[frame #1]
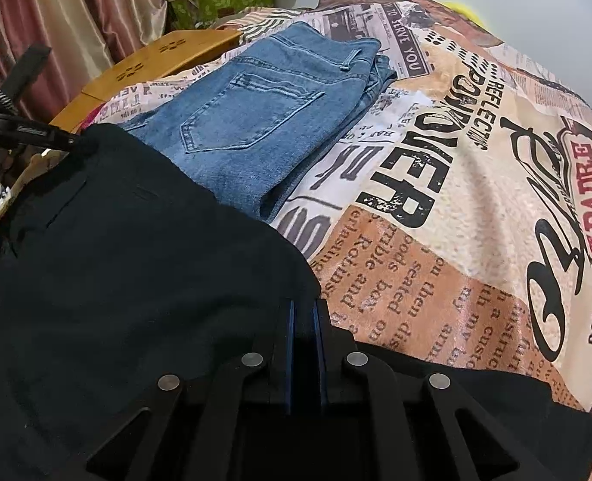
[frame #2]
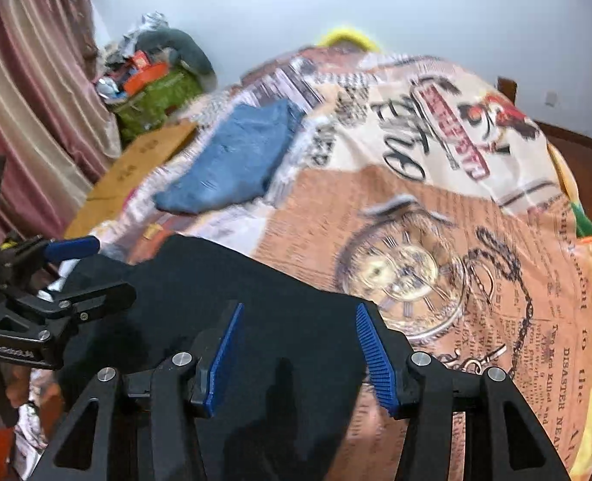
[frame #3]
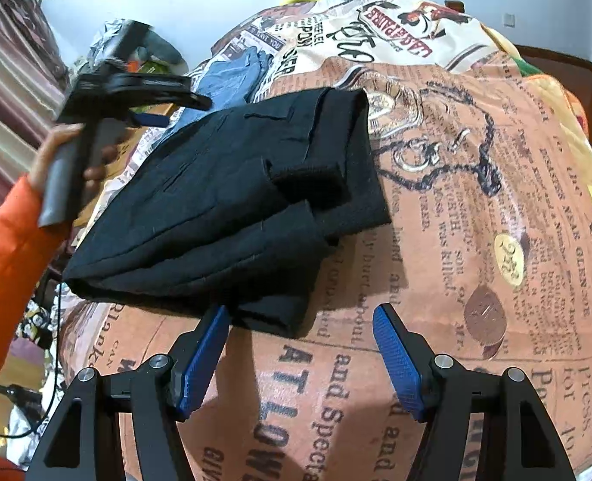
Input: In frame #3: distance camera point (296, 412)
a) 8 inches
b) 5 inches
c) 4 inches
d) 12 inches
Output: c
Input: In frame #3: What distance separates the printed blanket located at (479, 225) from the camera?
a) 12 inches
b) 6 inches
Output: b
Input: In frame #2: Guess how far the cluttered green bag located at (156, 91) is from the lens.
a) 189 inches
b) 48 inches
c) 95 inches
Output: b
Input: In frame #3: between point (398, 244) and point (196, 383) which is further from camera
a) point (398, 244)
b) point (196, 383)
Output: a
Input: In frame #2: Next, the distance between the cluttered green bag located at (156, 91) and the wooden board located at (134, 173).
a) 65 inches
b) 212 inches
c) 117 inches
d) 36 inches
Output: d
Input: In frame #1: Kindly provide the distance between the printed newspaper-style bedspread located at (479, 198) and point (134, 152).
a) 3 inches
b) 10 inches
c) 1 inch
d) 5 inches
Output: b
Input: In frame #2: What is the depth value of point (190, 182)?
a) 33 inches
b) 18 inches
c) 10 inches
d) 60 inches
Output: b
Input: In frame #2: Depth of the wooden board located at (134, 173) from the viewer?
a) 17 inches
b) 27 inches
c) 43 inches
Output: b
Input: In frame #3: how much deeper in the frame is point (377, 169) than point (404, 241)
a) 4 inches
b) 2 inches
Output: b
